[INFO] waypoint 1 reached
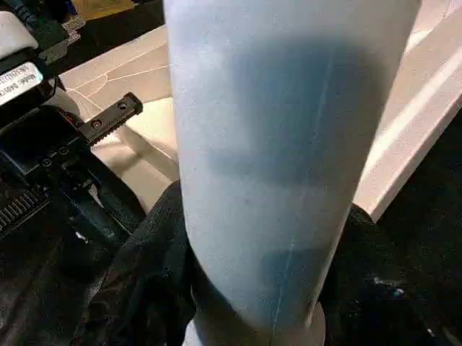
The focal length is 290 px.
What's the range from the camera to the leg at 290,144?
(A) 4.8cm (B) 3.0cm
A
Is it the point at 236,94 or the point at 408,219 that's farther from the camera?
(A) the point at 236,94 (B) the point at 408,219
B
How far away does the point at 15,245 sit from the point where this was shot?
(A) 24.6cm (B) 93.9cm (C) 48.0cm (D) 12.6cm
A
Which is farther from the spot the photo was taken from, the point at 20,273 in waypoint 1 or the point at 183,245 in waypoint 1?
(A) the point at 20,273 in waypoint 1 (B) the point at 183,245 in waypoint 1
A
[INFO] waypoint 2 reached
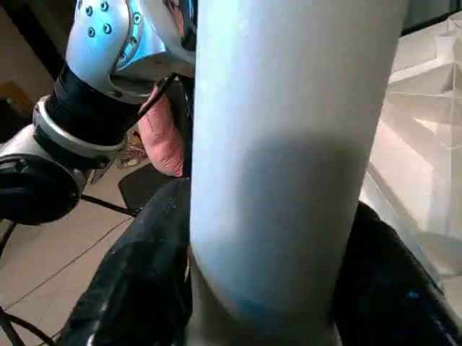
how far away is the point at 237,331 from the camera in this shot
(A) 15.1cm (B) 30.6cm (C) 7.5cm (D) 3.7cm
C
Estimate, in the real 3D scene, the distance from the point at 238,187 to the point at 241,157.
0.7cm
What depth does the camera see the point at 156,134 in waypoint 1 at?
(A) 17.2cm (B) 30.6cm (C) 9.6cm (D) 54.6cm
B
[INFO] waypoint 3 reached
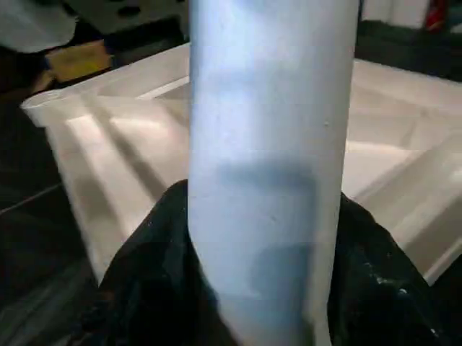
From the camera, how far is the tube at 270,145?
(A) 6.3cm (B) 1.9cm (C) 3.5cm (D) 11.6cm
A
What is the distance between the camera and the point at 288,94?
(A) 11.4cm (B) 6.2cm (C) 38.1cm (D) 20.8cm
B
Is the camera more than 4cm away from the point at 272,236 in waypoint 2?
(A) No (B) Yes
B
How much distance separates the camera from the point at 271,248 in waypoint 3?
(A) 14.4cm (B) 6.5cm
B
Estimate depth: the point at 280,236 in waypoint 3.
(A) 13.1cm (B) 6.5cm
B
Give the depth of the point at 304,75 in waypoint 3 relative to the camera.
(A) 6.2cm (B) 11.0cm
A
